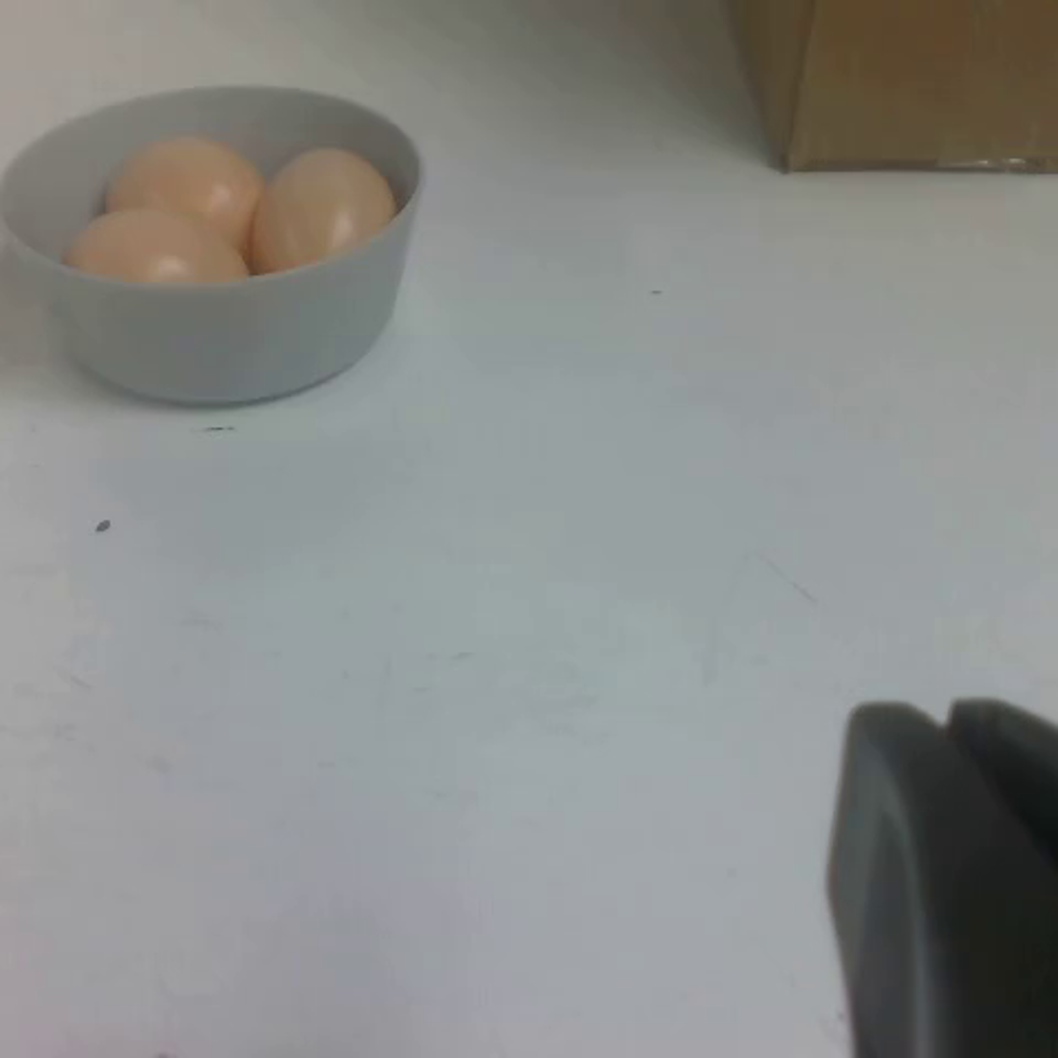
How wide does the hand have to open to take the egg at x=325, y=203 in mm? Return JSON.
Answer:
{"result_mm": 40}
